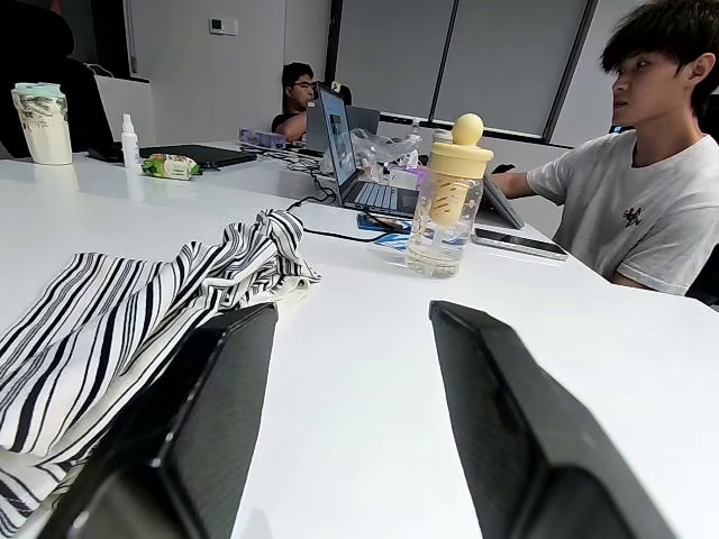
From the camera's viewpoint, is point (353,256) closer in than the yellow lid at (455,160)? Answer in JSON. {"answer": false}
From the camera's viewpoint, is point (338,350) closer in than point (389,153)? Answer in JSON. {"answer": true}
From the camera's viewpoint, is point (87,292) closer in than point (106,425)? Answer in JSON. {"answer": false}
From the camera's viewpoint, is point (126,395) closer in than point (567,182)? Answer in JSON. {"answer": true}
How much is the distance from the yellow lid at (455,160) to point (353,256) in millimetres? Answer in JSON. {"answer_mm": 186}
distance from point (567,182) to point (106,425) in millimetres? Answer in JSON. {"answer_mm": 1168}
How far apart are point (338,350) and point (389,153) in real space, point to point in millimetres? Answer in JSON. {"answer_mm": 969}
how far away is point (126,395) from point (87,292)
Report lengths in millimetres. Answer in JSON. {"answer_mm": 171}
